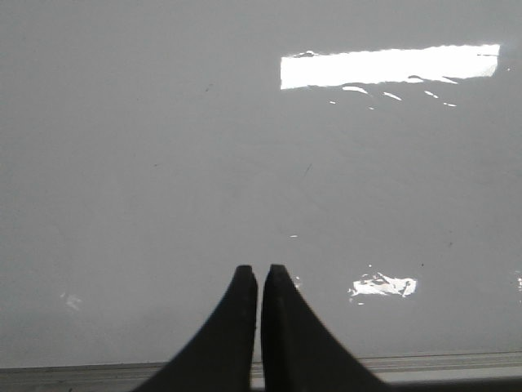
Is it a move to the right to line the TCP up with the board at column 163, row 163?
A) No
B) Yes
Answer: A) No
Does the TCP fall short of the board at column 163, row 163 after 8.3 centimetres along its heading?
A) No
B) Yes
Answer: B) Yes
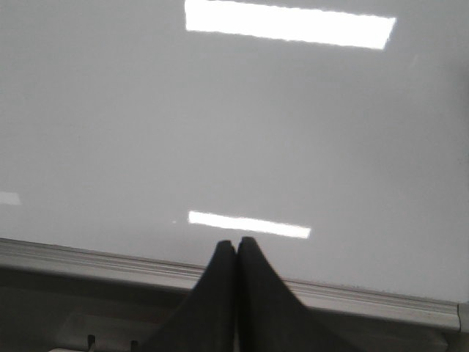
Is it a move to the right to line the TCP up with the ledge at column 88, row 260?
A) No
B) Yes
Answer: A) No
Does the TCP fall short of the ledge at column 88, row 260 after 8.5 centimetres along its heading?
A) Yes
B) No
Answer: A) Yes
